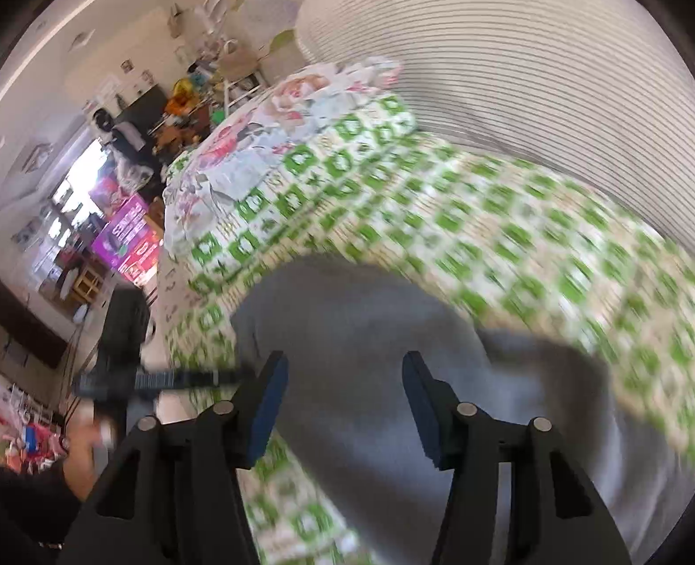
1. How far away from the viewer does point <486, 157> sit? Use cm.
approximately 29.6 centimetres
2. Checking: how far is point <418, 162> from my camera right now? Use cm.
approximately 34.2 centimetres
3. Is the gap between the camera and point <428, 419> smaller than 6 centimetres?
no
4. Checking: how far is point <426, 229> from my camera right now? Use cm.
approximately 28.7 centimetres
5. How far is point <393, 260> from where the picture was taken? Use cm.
approximately 28.6 centimetres
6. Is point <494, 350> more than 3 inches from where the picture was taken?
yes
